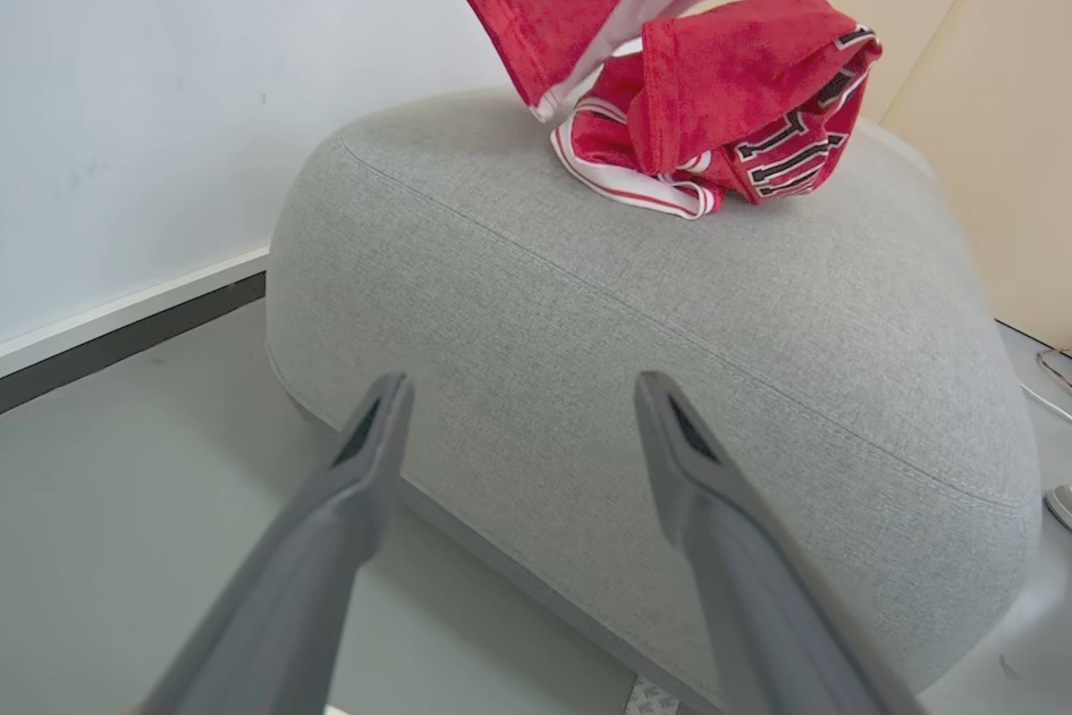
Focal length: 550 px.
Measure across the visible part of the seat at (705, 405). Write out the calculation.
True size: about 54.3 cm
Endpoints: (271, 363), (1034, 438)
Size in the image = sqrt((1034 - 271)^2 + (438 - 363)^2) = 767 px
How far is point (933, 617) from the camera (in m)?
0.291
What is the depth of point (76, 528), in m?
0.445
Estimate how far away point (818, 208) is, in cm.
42.5
